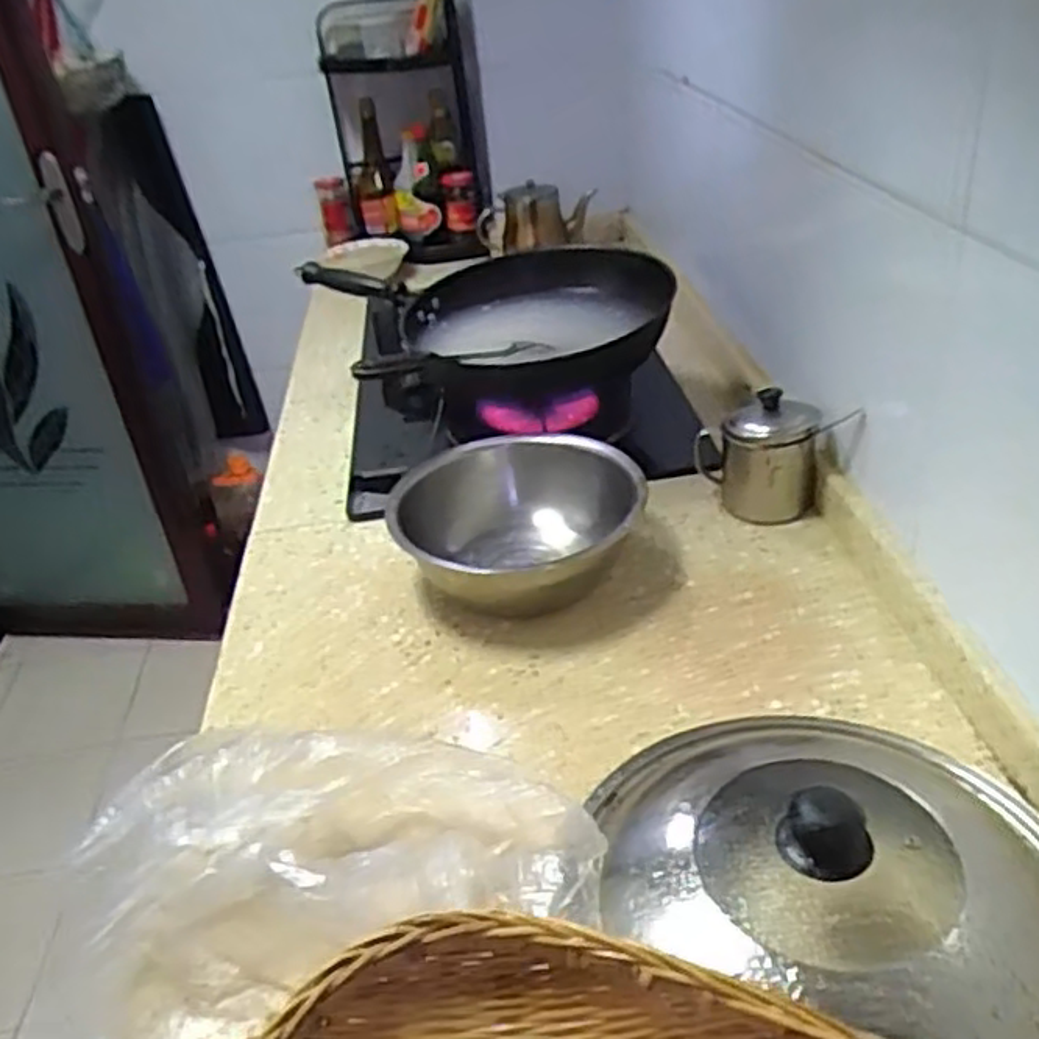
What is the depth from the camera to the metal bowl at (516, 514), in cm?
91.1
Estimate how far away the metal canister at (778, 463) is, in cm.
96.1
